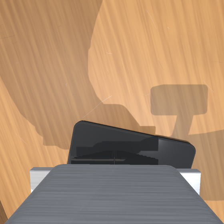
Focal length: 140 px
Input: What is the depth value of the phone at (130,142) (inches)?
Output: approx. 6.4in
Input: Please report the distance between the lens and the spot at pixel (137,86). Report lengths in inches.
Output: approx. 6.4in
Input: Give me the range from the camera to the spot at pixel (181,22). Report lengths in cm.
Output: approx. 15.3cm
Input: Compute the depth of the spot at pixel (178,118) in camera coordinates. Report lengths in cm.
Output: approx. 16.5cm
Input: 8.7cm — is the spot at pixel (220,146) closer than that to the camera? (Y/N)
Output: N
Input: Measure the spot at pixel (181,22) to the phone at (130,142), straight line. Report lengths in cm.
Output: approx. 14.3cm
